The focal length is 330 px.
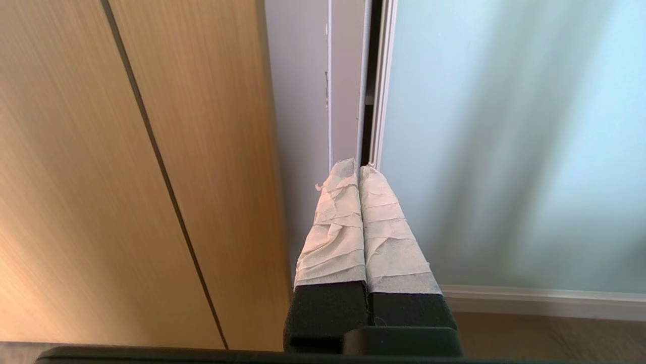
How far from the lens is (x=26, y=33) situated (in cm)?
32.2

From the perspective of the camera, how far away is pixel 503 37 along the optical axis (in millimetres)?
458

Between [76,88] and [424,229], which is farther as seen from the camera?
[424,229]

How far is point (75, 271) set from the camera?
55.1 centimetres

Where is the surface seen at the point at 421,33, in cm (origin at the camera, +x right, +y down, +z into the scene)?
(13.5, -21.3, 46.1)

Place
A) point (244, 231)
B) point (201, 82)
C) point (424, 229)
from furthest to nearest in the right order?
point (424, 229) → point (244, 231) → point (201, 82)

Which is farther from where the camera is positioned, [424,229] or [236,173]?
[424,229]

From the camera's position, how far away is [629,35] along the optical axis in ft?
1.489

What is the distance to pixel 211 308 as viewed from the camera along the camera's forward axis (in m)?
0.620

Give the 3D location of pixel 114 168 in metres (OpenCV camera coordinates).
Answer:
(-0.265, -0.023, 0.419)

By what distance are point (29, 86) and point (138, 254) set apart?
0.889 feet

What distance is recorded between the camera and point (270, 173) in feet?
1.408

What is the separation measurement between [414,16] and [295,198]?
355 millimetres

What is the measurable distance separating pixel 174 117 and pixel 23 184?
248mm

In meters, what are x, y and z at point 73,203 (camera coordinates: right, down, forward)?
(-0.346, 0.023, 0.457)

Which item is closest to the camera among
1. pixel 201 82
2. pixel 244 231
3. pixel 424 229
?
pixel 201 82

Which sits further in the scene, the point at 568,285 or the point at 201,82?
the point at 568,285

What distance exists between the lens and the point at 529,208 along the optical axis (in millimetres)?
643

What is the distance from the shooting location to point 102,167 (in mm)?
418

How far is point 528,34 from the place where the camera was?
455 mm

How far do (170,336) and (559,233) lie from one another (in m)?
0.831

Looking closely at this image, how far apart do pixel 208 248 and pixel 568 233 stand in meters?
0.705

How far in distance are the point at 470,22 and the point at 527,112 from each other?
17.9cm
